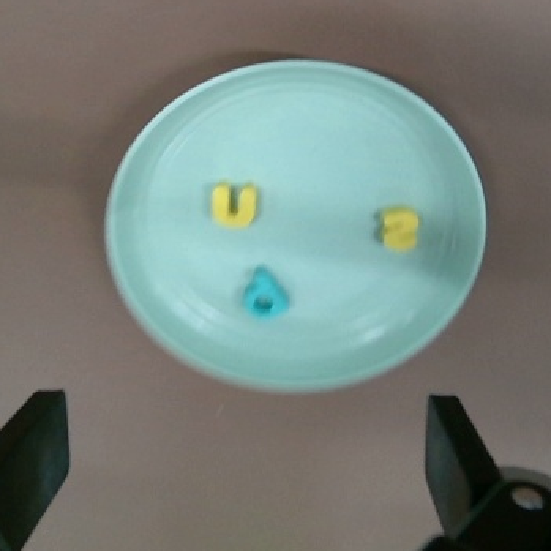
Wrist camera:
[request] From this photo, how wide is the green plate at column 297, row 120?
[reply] about 20.0 cm
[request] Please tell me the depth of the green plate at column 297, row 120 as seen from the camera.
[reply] about 31.6 cm
